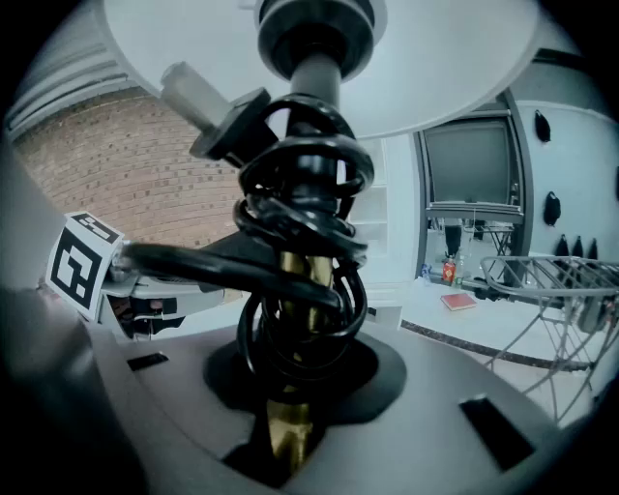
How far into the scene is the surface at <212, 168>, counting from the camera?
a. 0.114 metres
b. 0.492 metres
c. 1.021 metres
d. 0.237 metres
c. 1.021 metres
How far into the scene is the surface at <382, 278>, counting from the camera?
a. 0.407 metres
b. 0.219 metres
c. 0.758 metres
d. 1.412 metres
c. 0.758 metres
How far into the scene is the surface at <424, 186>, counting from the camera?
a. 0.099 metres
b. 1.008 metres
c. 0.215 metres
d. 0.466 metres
b. 1.008 metres
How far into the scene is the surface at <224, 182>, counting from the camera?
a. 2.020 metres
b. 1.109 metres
b. 1.109 metres
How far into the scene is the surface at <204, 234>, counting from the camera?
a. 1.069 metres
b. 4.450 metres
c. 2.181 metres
a. 1.069 metres
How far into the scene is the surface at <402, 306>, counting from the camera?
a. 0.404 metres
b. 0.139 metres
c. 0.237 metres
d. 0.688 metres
d. 0.688 metres
